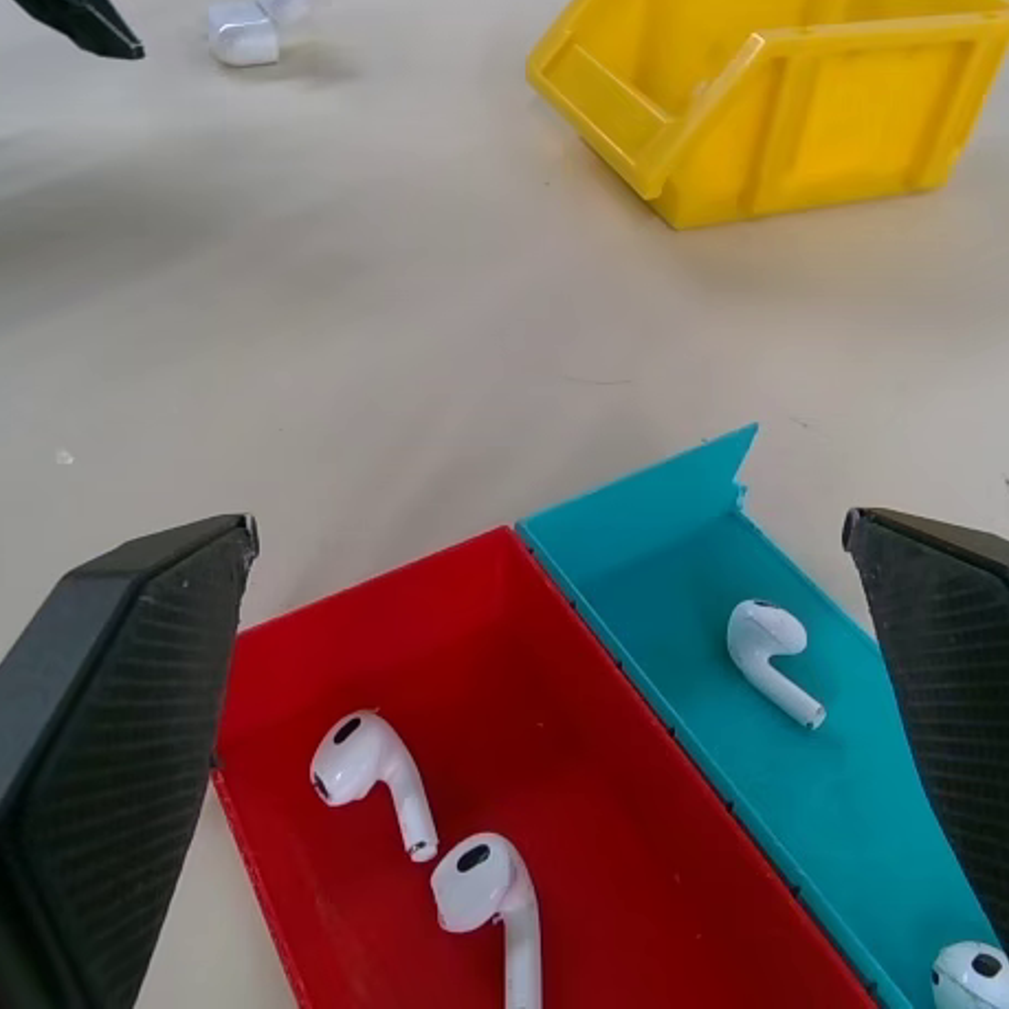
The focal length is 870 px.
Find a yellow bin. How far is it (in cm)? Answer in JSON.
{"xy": [741, 84], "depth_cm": 31.9}
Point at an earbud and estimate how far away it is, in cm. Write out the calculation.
Position in the image: (361, 755)
Edges: (324, 741), (429, 810)
Apparent size = sqrt((429 - 324)**2 + (810 - 741)**2) = 126 px
Real size ~ 2.7 cm
Depth = focal length * real size / apparent size = 870 * 2.7 / 126 = 18.6 cm
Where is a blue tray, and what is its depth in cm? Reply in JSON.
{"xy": [653, 552], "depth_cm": 24.2}
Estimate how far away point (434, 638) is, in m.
0.21
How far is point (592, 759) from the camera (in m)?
0.20
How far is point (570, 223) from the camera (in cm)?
38.2
